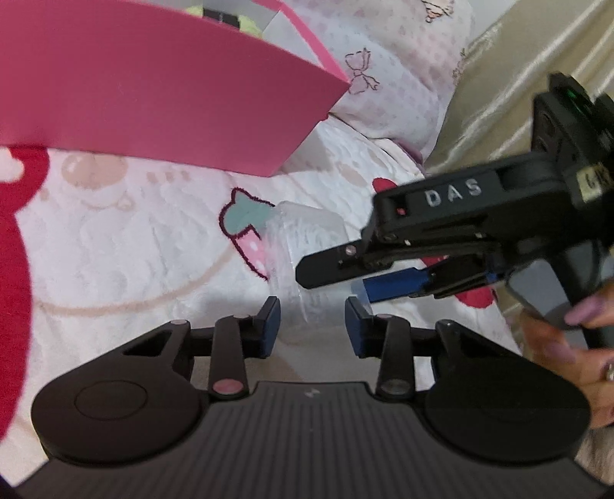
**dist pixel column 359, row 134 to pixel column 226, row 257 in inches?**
13.2

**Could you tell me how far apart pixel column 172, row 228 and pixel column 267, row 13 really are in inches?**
10.2

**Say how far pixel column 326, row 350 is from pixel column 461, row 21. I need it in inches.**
25.2

